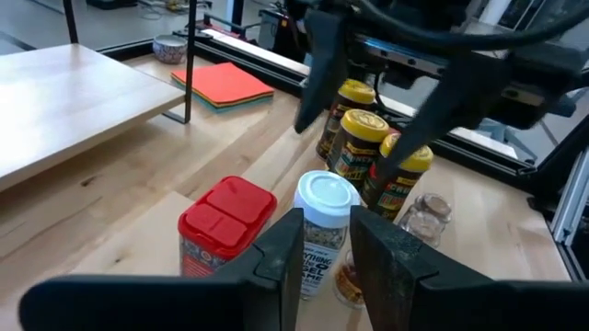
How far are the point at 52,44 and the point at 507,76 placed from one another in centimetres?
301.3

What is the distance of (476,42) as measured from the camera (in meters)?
0.152

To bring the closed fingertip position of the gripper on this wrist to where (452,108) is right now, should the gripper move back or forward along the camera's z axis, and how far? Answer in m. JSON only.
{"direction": "forward", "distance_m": 0.059}

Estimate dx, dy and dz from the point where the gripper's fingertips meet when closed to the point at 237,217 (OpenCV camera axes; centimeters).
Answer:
(-5.0, 1.4, 9.2)

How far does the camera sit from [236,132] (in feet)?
1.396

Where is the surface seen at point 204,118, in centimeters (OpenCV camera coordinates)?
(-13.5, -7.3, 43.5)

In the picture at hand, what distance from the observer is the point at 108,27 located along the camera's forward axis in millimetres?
2764

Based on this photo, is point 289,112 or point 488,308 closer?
point 488,308

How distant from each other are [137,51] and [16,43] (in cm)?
245.8

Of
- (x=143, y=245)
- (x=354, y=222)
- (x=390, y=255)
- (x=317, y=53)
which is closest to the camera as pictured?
(x=390, y=255)

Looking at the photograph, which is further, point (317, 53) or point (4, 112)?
point (4, 112)

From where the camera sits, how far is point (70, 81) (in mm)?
348

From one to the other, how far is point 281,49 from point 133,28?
160.1 centimetres

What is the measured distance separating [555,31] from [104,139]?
0.355 m

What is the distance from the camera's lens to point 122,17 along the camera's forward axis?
9.993 feet

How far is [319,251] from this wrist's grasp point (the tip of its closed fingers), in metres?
0.111

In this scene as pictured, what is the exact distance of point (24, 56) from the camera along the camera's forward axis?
36.7cm

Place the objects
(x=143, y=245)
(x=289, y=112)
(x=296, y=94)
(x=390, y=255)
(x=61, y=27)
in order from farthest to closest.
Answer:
(x=61, y=27) > (x=296, y=94) > (x=289, y=112) > (x=143, y=245) > (x=390, y=255)

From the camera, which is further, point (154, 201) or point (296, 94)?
point (296, 94)

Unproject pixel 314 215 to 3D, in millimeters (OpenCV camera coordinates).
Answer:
(11, 31, 193)

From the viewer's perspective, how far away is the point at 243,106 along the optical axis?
491mm

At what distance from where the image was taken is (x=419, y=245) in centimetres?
7.2

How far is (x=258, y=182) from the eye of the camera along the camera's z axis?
0.356m

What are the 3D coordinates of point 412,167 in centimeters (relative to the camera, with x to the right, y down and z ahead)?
(10.8, 0.0, 27.6)

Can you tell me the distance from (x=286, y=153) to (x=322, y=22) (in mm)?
237

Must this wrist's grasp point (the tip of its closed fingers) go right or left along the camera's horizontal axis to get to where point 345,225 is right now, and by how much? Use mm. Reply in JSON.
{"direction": "right", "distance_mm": 23}

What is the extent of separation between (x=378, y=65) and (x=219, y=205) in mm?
151
